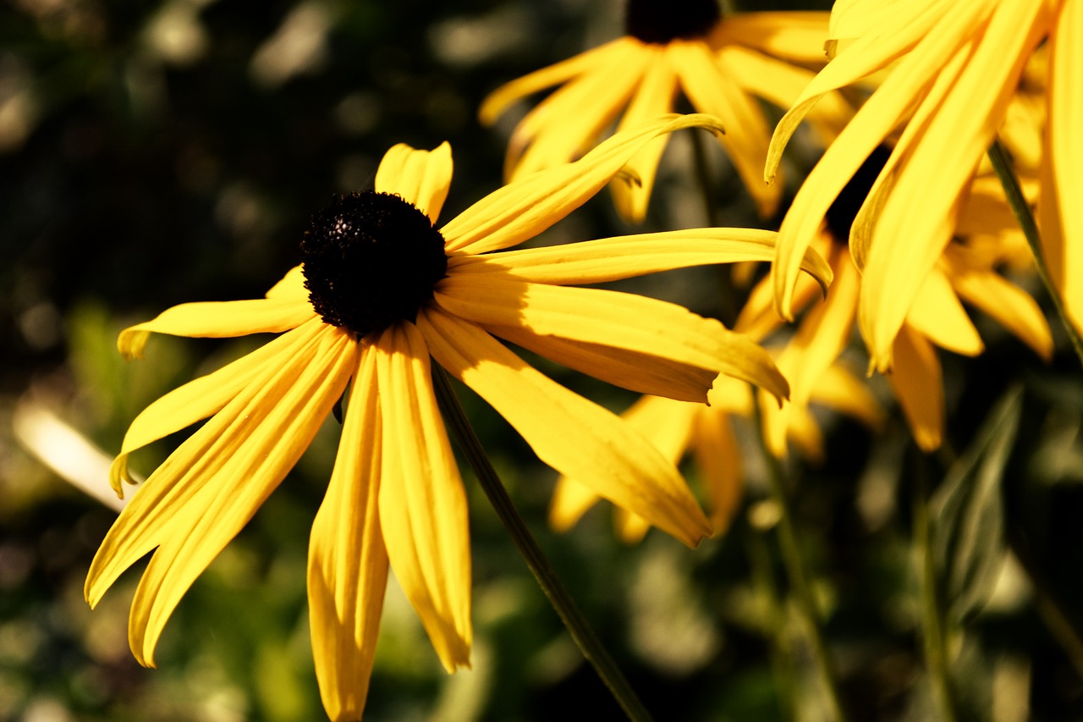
Input: Kindly provide the distance between the shadowed petal near (348, 557) and the flower disc florets near (371, 261). Report lengths in centimeters. Don't use digits.
Output: four centimetres
Input: which one is more distant the yellow petal near (636, 257) or the out-of-focus leaf near (975, 513)
Output: the out-of-focus leaf
Input: Give your best guess for how wide the flower disc florets near (371, 261) is. Report lengths in centimeters. Don't use digits.
Output: two centimetres
Input: What is the true length of the yellow flower near (394, 414), not its size in pixels? Report lengths in centimeters. Don't use digits.
Output: nine centimetres
Input: depth from camera for the flower disc florets near (371, 261)
Report lengths in centimeters. Don't use digits.
Output: twenty centimetres
Input: Seen from the camera, which is farther off, the thin stem near (799, 570) or the yellow flower near (394, 414)?
Output: the thin stem
Input: Sanity check: how long is the shadowed petal near (348, 557) really? Report lengths in centimeters. Don't use digits.
Output: four centimetres
